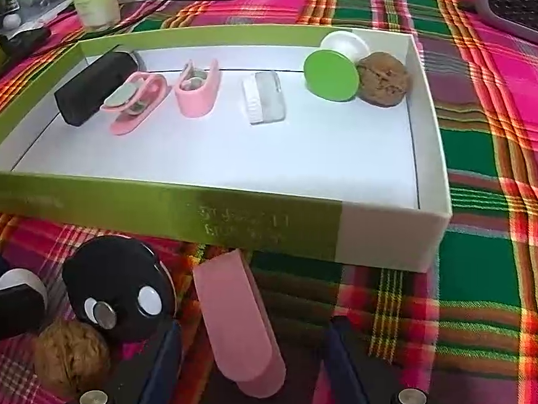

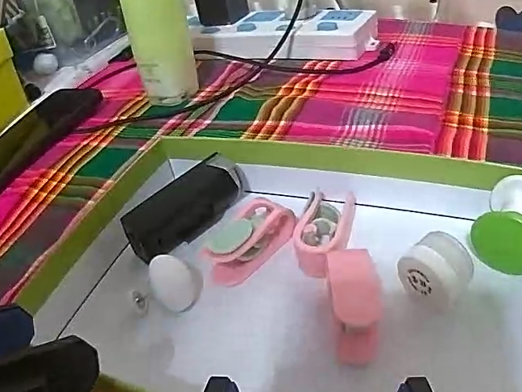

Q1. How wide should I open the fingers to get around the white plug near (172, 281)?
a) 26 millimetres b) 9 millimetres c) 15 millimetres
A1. a)

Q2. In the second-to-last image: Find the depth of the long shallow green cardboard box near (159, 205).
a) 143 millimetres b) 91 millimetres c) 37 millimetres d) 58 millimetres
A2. a)

